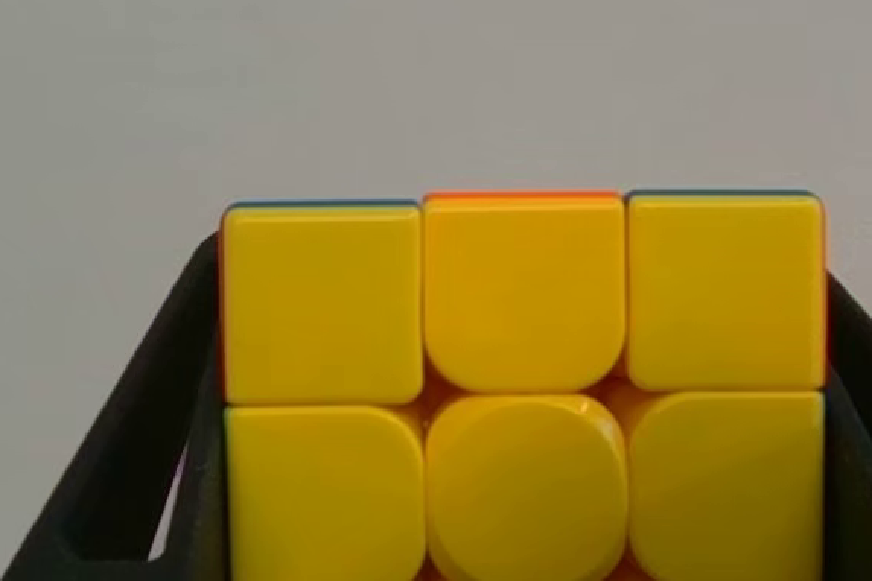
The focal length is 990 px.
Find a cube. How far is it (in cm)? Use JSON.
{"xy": [318, 259], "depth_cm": 9.8}
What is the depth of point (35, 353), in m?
0.20
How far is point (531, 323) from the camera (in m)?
0.10
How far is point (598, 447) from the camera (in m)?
0.10
